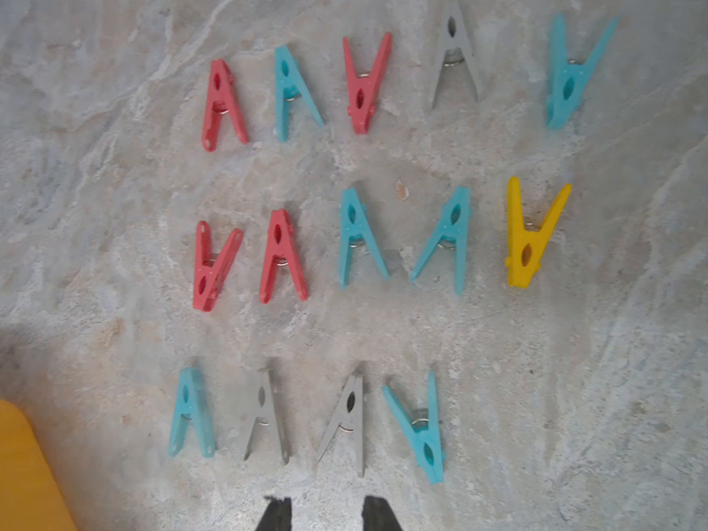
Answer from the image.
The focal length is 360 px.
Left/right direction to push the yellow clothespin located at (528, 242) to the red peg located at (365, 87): left.
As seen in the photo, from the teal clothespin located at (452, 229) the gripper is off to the left.
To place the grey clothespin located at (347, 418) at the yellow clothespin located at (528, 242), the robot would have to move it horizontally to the right in the image.
